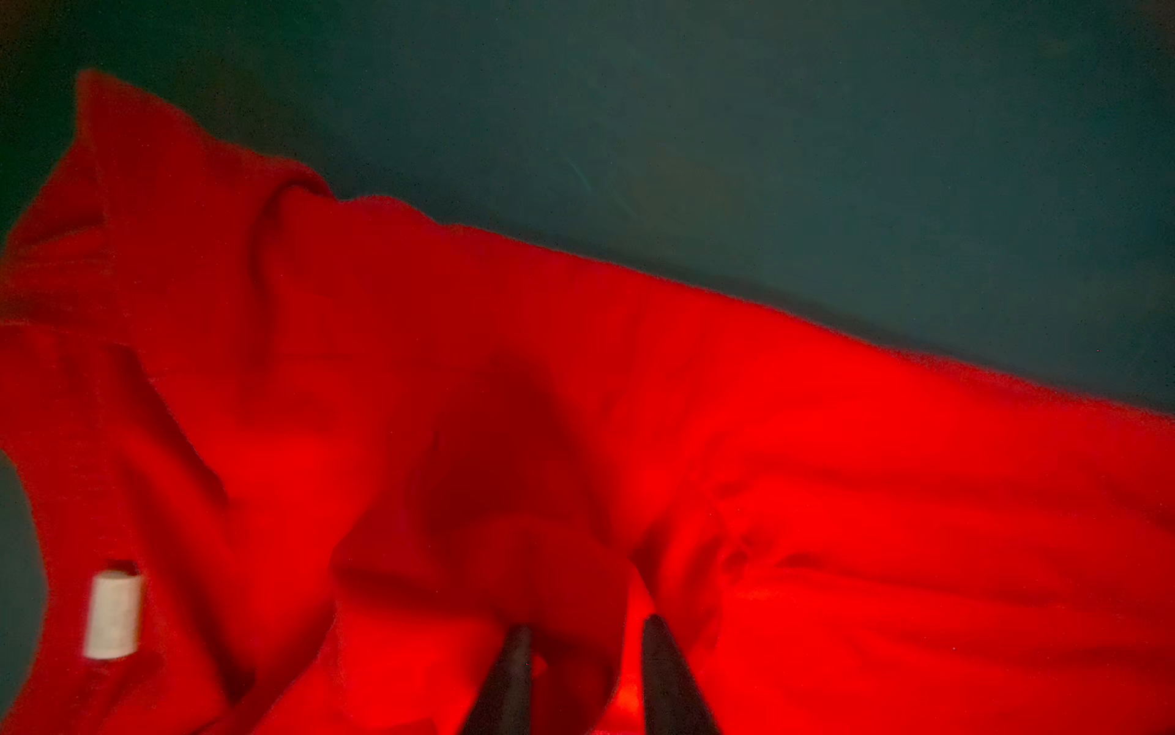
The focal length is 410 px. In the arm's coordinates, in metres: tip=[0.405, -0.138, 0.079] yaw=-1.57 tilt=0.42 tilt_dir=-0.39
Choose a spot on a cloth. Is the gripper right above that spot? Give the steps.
Cloth: at (398, 435)
Going straight down, the gripper lands at: (549, 505)
Error right in the picture: about -0.051 m
Error up in the picture: about 0.031 m
Picture right, in the arm's axes = (cos(yaw), sin(yaw)) = (cos(-1.57), sin(-1.57)) = (0.001, -1.000)
Picture up, in the arm's axes = (-sin(yaw), cos(yaw)) = (1.000, 0.001)
Move = error right * picture right + error up * picture up = -0.051 * (0.001, -1.000) + 0.031 * (1.000, 0.001) = (0.031, 0.051) m
Target = tip + move = (0.405, -0.138) + (0.031, 0.051) = (0.436, -0.087) m
Length of the move = sqrt(0.031^2 + 0.051^2) = 0.060 m
Lined up (within 0.02 m)? 0.060 >= 0.02, so no
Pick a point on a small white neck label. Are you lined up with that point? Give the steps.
Small white neck label: at (116, 593)
Going straight down, the gripper lands at: (549, 505)
Error right in the picture: about -0.140 m
Error up in the picture: about -0.015 m
Picture right, in the arm's axes = (cos(yaw), sin(yaw)) = (cos(-1.57), sin(-1.57)) = (0.001, -1.000)
Picture up, in the arm's axes = (-sin(yaw), cos(yaw)) = (1.000, 0.001)
Move = error right * picture right + error up * picture up = -0.140 * (0.001, -1.000) + (-0.015) * (1.000, 0.001) = (-0.015, 0.140) m
Target = tip + move = (0.405, -0.138) + (-0.015, 0.140) = (0.390, 0.002) m
Length of the move = sqrt((-0.015)^2 + 0.140^2) = 0.141 m
Lined up (within 0.02 m)? 0.141 >= 0.02, so no
